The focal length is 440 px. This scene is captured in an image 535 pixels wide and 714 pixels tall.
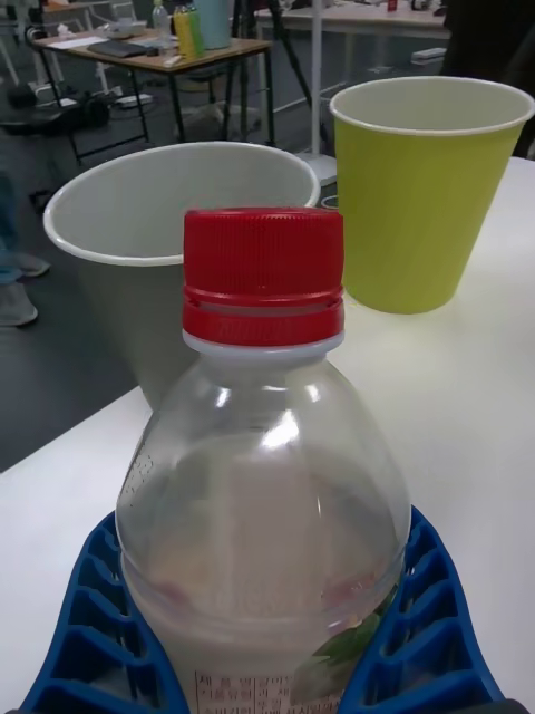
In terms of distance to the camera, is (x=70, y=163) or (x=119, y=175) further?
(x=70, y=163)

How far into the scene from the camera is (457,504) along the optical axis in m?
0.380

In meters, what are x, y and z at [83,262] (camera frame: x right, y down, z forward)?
(-0.118, -0.063, 0.283)

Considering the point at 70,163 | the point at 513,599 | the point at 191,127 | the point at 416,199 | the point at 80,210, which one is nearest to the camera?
the point at 513,599

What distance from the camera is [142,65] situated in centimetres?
210.2

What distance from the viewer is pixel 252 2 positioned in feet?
8.712

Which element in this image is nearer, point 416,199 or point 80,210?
point 80,210

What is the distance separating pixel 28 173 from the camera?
297.4 centimetres

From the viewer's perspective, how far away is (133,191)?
407mm

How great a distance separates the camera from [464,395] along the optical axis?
467 millimetres

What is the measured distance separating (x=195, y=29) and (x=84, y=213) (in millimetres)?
2298

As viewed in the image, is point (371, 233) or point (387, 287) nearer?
point (371, 233)

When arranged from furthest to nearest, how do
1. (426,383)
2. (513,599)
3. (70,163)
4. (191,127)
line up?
(191,127) → (70,163) → (426,383) → (513,599)

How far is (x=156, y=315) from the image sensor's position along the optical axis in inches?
11.76

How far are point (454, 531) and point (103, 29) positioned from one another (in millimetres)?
3451

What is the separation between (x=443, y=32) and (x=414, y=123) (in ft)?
6.641

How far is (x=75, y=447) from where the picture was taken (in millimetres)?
448

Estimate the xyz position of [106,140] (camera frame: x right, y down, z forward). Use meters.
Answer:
(-1.201, -1.653, 3.278)

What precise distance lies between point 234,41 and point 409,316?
242.5cm

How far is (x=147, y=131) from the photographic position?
3.398 meters

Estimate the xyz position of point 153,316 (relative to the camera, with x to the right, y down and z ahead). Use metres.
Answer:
(-0.077, -0.030, 0.300)

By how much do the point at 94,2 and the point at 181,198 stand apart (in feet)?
12.132

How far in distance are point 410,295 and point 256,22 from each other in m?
3.196
